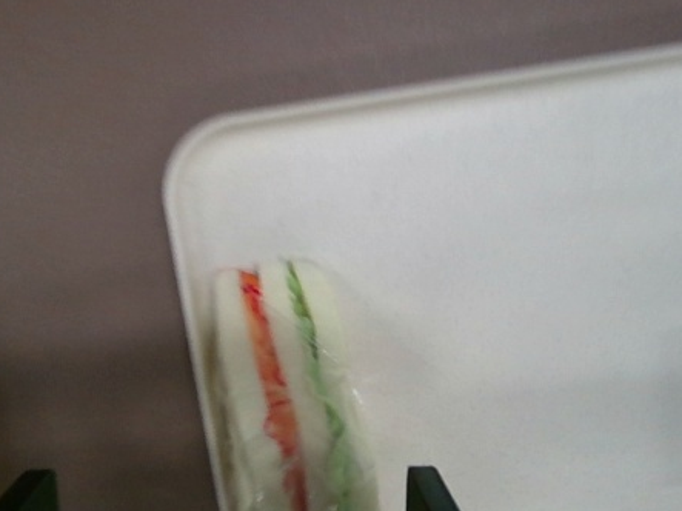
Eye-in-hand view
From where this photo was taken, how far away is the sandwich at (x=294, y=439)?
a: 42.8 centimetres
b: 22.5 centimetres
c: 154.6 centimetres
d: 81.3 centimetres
b: 22.5 centimetres
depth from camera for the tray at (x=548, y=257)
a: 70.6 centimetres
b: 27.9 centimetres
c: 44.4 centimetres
b: 27.9 centimetres
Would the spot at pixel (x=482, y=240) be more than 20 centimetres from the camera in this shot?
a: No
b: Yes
b: Yes
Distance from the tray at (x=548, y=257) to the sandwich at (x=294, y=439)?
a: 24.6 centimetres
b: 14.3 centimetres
b: 14.3 centimetres
